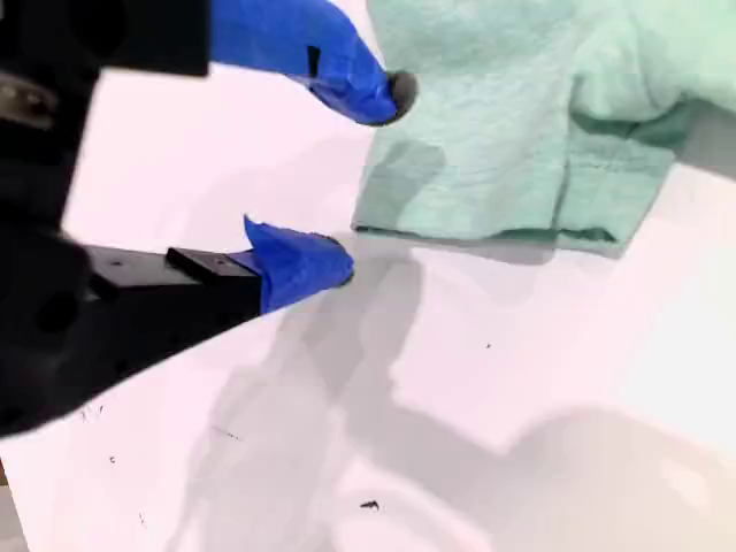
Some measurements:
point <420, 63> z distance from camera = 15 centimeters.
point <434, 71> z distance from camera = 15 centimeters.
